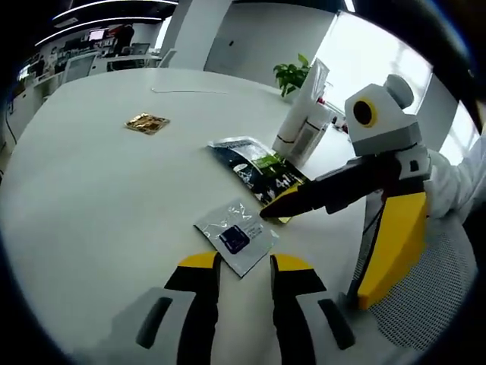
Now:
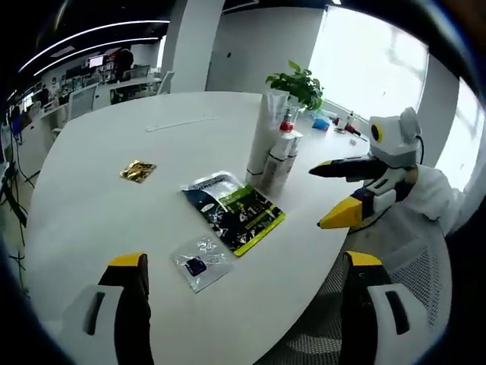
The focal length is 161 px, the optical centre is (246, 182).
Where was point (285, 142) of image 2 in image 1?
[323, 114]
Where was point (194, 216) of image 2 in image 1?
[226, 175]
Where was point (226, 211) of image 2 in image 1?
[261, 173]
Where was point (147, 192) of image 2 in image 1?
[162, 144]
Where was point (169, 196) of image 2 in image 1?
[191, 151]
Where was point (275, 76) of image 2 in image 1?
[282, 66]
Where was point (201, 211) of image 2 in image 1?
[233, 170]
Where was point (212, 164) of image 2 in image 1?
[230, 129]
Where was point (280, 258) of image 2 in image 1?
[322, 229]
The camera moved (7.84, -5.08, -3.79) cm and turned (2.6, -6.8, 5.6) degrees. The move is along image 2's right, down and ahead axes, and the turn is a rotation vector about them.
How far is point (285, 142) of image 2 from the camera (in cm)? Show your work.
In image 1: (323, 114)
Lens distortion: too large to triangulate
Estimated depth ~ 24.6 cm
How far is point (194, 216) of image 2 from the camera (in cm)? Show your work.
In image 1: (226, 175)
Lens distortion: small
With the camera's turn undone = (226, 175) rotated by (-2.6, 6.8, -5.6) degrees = (245, 183)
Parallax in x = 245 - 194 = 51 px
Pixels from centre = 245 - 246 = -1 px
Depth = (focal length * move right - pixels from centre * move ahead) / parallax = (161 * 7.84 - (-1) * (-3.79)) / 51 = (1262.24 - 3.79) / 51 = 1258.45 / 51 = 24.7 cm
